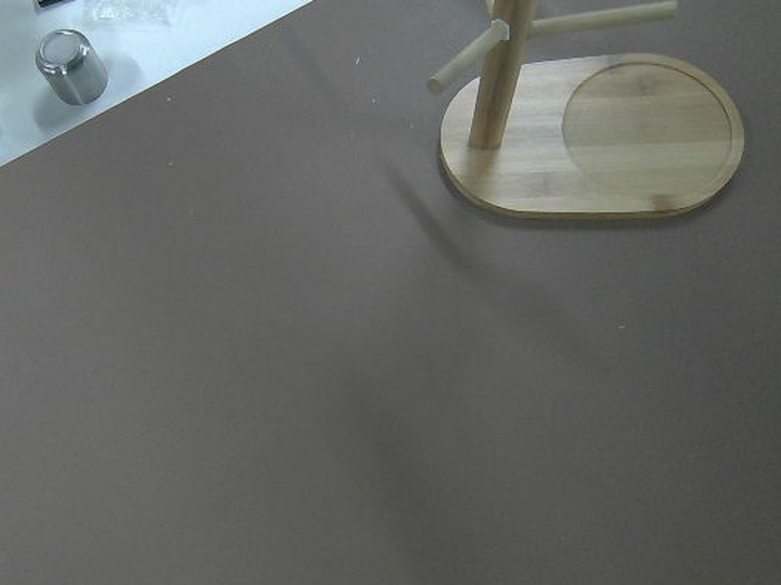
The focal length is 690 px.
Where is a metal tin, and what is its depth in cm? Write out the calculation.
Pixel: (72, 66)
Edge pixels: (47, 82), (94, 51)
Size in pixels = √((94 − 47)² + (82 − 51)²) = 56 px
Physical size ≈ 5.6 cm
Depth = focal length × physical size / size in pixels = 690 × 5.6 / 56 = 69.0 cm
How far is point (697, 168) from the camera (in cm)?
50.0
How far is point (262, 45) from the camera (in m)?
0.59
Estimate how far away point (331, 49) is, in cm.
58.0
